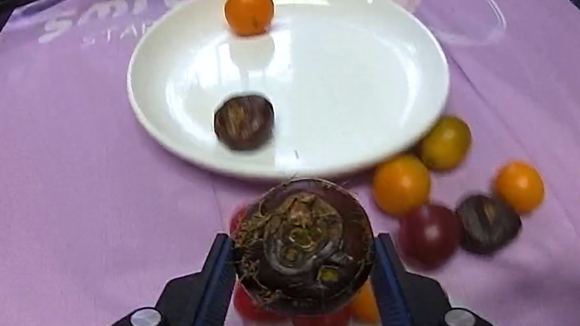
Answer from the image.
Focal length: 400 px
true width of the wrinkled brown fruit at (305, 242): 39 mm
